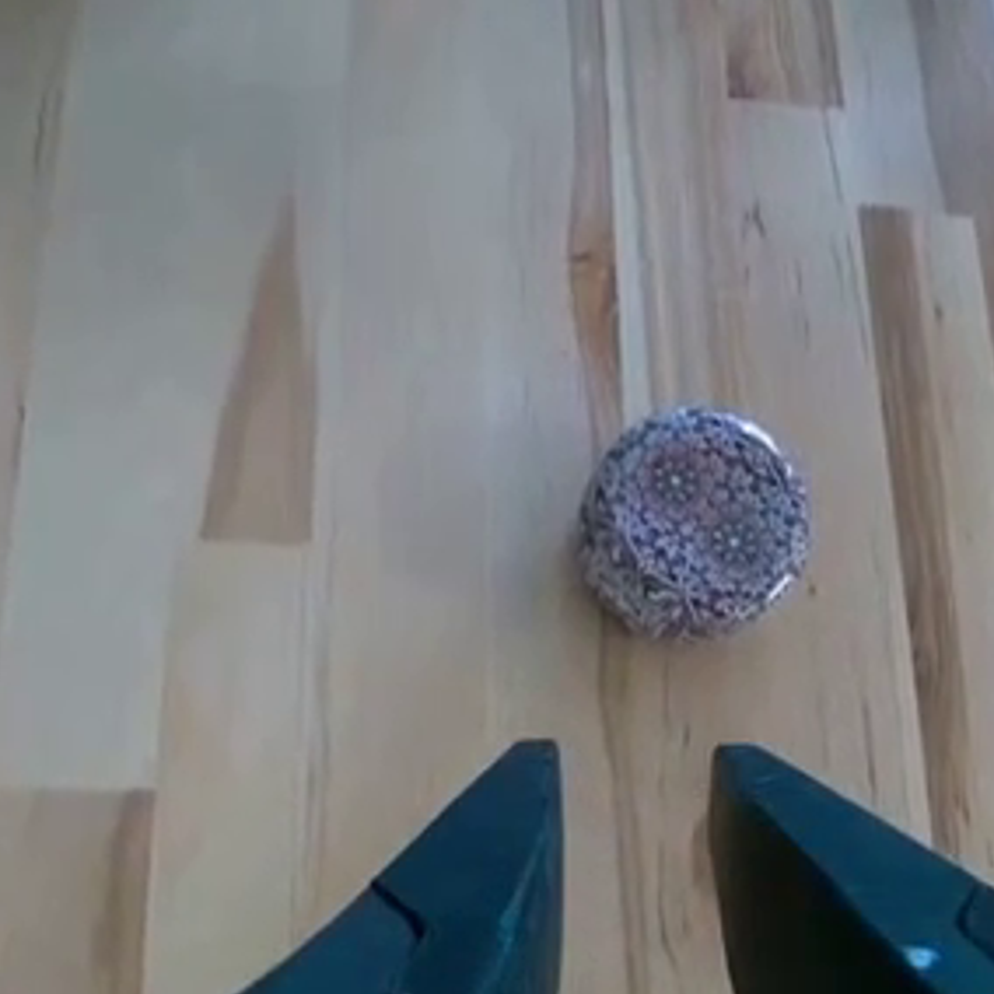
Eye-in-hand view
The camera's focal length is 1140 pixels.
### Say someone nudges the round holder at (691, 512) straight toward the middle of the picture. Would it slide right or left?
left

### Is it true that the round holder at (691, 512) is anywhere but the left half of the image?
yes

